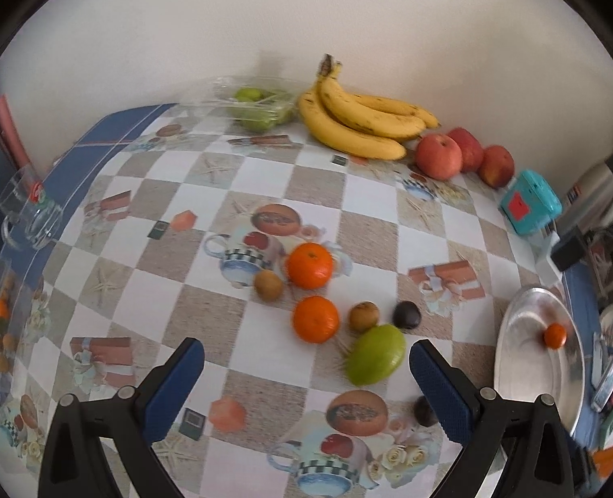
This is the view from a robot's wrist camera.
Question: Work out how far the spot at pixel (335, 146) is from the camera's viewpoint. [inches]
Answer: 12.8 in from the camera.

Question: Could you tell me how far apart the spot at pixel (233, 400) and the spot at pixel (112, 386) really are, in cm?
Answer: They're about 12.2 cm apart.

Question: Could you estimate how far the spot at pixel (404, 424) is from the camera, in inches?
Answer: Looks like 6.2 in.

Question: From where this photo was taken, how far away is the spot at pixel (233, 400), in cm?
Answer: About 16.1 cm from the camera.

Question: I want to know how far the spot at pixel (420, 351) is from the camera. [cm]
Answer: It's roughly 9.3 cm from the lens.

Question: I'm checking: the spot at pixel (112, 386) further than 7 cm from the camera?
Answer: Yes

